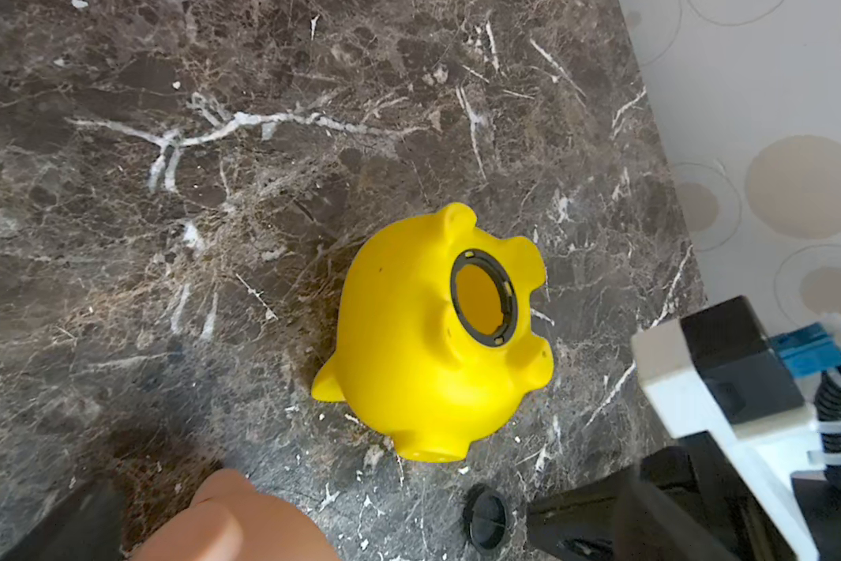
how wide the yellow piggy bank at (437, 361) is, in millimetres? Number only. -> 104
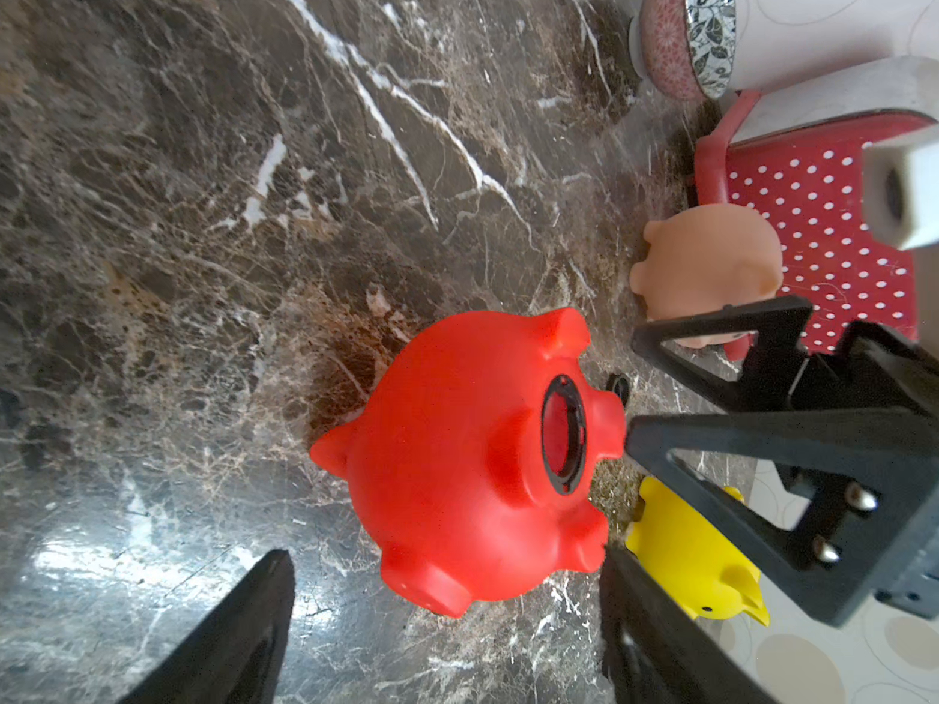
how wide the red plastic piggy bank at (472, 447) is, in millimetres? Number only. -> 120
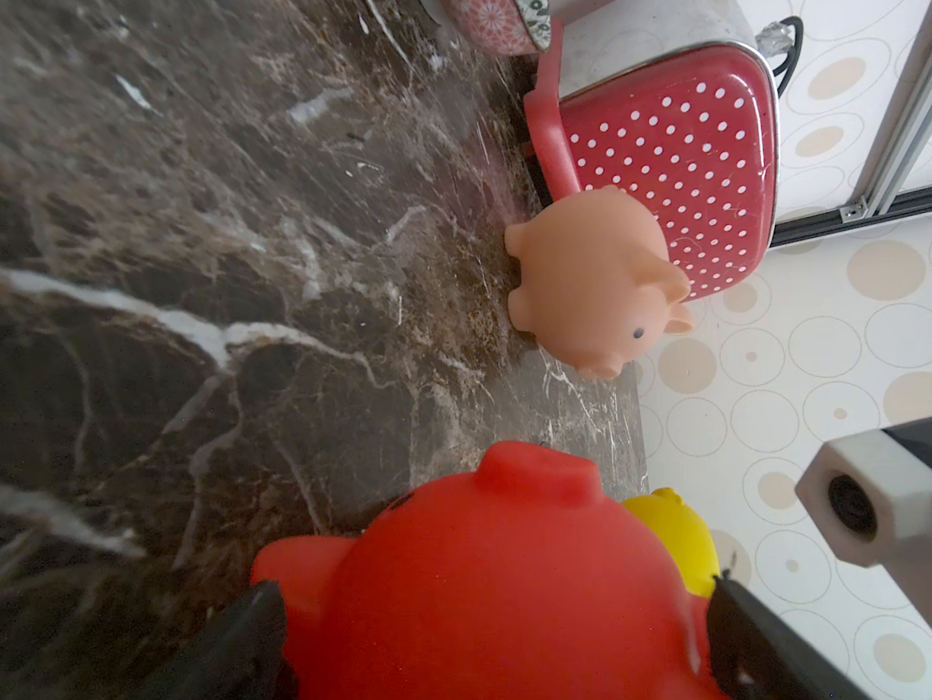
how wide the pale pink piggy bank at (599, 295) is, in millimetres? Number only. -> 108
